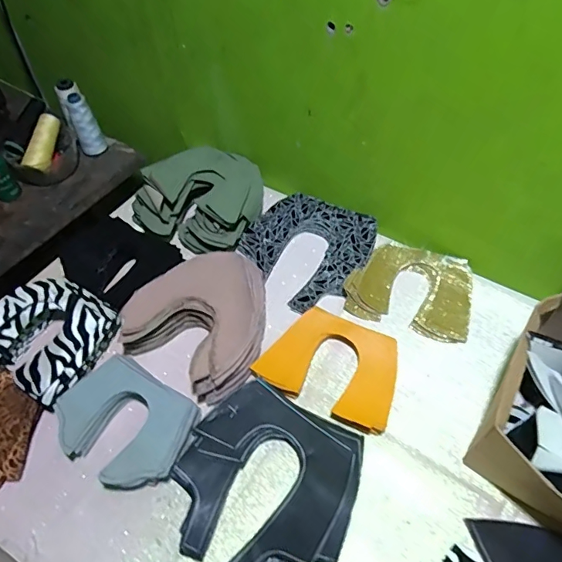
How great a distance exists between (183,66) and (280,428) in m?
0.552

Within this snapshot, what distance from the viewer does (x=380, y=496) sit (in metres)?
0.499

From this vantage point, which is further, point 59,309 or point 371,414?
point 59,309

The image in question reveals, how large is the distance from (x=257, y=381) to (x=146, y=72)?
566 millimetres

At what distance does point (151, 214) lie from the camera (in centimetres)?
70.7

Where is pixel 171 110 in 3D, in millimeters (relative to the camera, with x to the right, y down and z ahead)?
(-189, -297, 811)

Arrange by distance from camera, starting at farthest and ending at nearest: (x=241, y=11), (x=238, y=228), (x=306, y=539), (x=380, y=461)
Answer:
1. (x=238, y=228)
2. (x=241, y=11)
3. (x=380, y=461)
4. (x=306, y=539)

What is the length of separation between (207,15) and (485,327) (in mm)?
556

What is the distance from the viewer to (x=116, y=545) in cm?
48.6

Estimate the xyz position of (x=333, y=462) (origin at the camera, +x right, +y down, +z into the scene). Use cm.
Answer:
(5.7, 19.5, 50.3)

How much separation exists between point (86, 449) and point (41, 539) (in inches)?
3.79

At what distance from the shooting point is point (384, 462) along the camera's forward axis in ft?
1.703

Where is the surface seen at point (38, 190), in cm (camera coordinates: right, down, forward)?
(-42.7, -16.0, 82.5)

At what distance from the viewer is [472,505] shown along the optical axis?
494 mm

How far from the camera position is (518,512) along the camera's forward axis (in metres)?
0.493

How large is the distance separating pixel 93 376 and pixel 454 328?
461 millimetres

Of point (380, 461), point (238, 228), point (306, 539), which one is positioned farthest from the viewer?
point (238, 228)

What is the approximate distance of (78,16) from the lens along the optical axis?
2.636ft

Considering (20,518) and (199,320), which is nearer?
(20,518)

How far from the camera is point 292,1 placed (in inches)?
21.41

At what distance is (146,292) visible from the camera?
2.038ft

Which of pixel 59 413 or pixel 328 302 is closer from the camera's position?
pixel 59 413

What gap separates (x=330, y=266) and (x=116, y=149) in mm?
503
